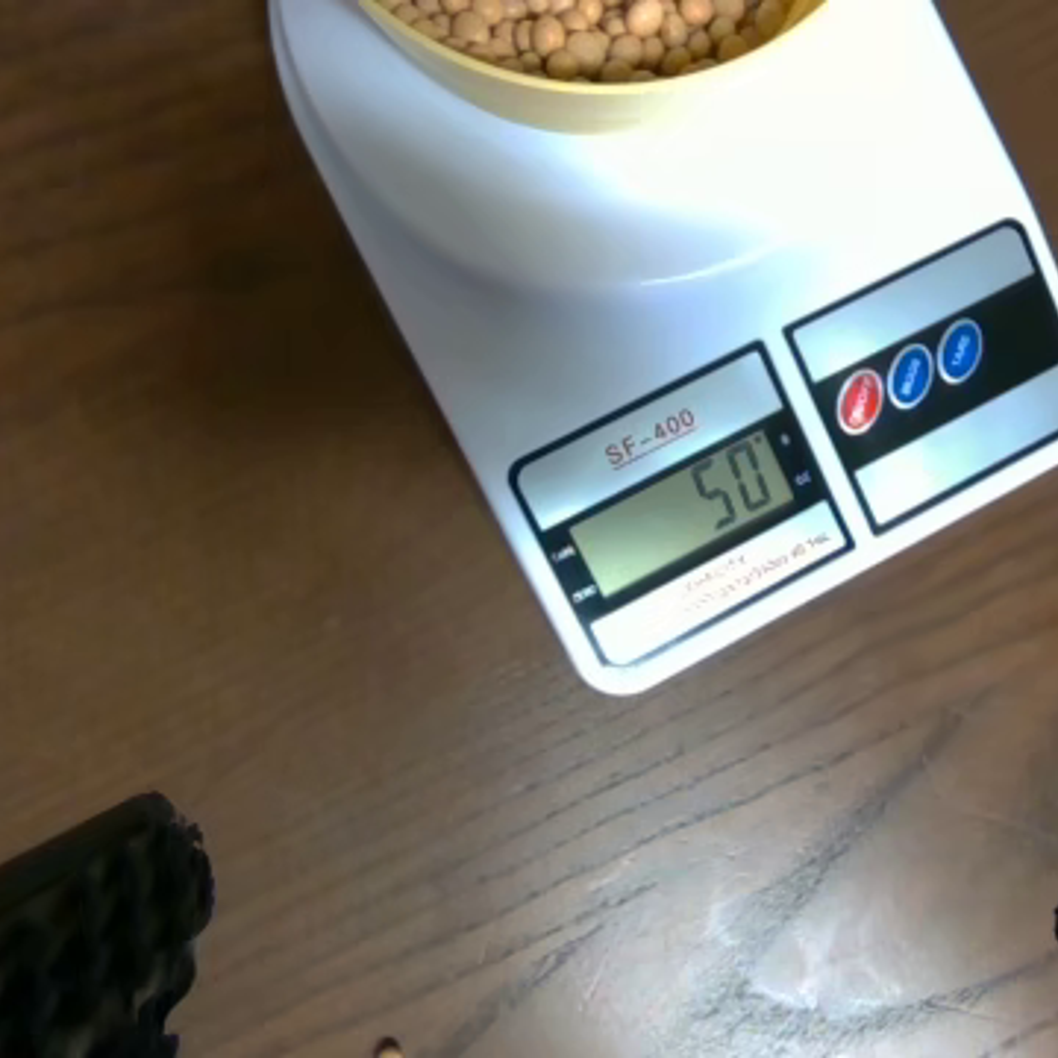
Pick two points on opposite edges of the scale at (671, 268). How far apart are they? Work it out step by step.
Physical size ~ 15.2 cm
Edges: (417, 366), (975, 82)
Size in the image = sqrt((975 - 417)**2 + (366 - 82)**2) = 626 px
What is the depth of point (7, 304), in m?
0.223
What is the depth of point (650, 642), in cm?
22.5
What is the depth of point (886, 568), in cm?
25.0
